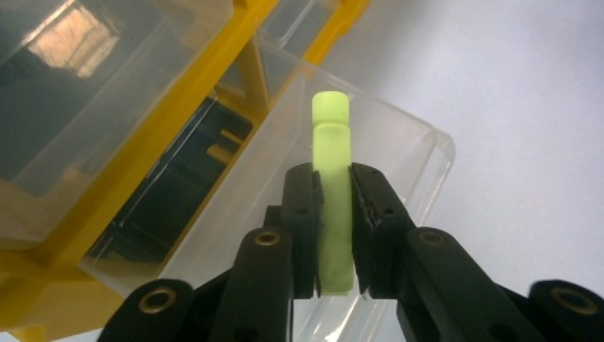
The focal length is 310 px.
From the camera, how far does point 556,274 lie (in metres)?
0.21

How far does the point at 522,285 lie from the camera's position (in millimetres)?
212

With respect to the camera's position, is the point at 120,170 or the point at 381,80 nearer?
the point at 120,170

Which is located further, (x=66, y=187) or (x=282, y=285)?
(x=66, y=187)

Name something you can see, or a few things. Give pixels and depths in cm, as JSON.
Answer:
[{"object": "pale green tube", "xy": [331, 164], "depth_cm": 9.1}]

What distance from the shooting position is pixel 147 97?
11.1 centimetres

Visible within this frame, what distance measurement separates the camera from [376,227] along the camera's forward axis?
0.235 feet

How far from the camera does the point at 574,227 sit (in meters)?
0.23

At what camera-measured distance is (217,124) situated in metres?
0.23

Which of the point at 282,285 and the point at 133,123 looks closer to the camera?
the point at 282,285

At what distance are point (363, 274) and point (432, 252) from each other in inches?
0.83

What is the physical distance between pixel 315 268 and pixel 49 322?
3.70 inches

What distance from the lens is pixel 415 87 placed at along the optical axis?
0.26 metres

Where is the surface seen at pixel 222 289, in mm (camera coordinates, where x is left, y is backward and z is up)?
(18, -68, -26)

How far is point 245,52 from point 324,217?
108mm

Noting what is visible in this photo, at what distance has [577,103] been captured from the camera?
0.26 meters

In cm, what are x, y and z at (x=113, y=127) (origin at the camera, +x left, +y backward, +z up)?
(6.4, -10.5, 1.5)

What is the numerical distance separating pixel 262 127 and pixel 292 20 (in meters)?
0.06
